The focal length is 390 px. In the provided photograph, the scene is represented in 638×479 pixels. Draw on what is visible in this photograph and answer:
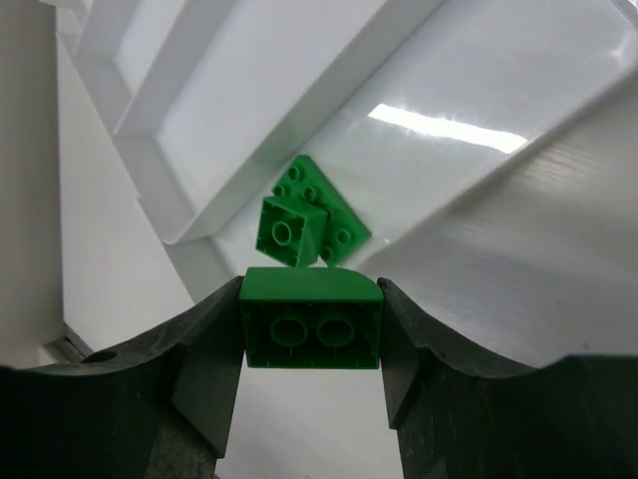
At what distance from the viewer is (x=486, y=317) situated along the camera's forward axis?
0.643ft

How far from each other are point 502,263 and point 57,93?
1.649ft

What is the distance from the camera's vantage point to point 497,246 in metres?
0.187

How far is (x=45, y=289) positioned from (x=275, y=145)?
483 millimetres

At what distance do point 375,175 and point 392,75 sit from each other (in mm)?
51

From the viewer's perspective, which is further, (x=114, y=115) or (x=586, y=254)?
(x=114, y=115)

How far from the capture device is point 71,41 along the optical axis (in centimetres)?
31.1

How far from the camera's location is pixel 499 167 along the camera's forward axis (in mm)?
177

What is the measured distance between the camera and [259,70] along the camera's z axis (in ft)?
0.795

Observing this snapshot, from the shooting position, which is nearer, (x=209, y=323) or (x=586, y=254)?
(x=209, y=323)

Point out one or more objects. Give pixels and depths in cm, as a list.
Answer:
- green lego [311, 319]: 13.1 cm

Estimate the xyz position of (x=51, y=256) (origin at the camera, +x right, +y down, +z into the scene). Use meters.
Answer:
(-0.366, 0.027, 0.513)

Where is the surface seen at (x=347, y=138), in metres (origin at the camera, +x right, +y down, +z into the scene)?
(0.011, -0.055, 0.218)

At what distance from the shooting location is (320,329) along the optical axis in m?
0.128

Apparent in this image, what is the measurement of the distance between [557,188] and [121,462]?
0.179 meters

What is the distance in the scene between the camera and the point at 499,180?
180 millimetres

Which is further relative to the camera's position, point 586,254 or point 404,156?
point 404,156

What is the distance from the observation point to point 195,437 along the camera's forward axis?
0.092 metres
